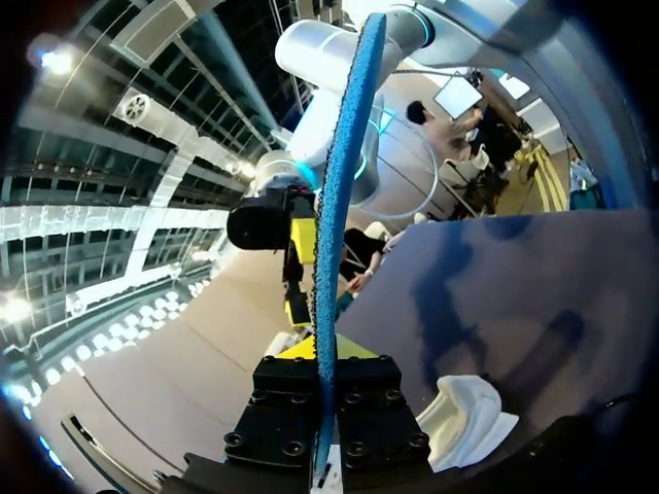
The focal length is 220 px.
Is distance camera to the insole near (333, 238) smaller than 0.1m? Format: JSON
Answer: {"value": true}
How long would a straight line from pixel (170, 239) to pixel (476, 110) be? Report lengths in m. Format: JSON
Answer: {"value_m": 7.222}
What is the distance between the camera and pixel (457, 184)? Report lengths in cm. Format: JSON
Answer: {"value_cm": 175.0}
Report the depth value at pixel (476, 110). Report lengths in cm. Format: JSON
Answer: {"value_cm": 146.9}
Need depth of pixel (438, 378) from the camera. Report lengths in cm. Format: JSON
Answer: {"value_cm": 28.6}
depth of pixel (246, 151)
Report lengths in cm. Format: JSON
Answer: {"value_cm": 590.8}
